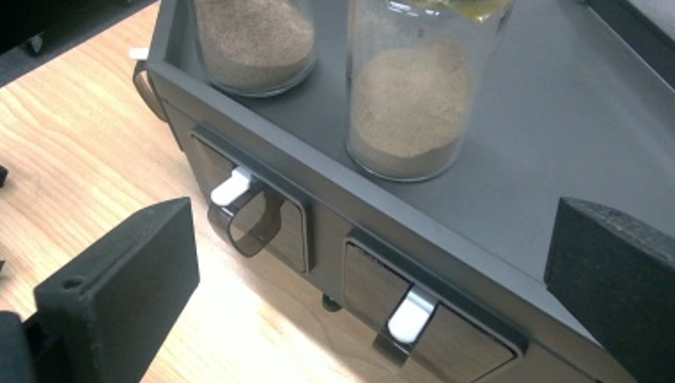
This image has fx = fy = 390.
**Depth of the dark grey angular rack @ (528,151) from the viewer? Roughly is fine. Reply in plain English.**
About 18 centimetres.

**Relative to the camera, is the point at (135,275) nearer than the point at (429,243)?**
Yep.

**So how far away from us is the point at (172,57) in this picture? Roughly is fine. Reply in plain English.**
Somewhere near 20 centimetres.

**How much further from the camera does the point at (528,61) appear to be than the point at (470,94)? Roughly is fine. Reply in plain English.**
The gap is 8 centimetres.

